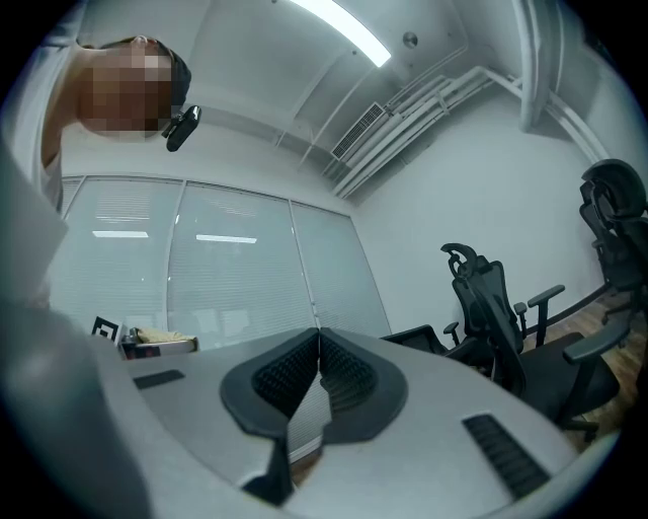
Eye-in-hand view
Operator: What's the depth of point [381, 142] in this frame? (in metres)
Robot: 1.68m
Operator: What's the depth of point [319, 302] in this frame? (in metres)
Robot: 1.38m
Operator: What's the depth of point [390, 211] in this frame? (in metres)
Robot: 2.16m
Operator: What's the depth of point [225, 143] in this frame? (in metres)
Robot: 1.49m
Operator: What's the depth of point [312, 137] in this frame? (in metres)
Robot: 1.92m
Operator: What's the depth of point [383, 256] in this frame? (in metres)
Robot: 2.17m
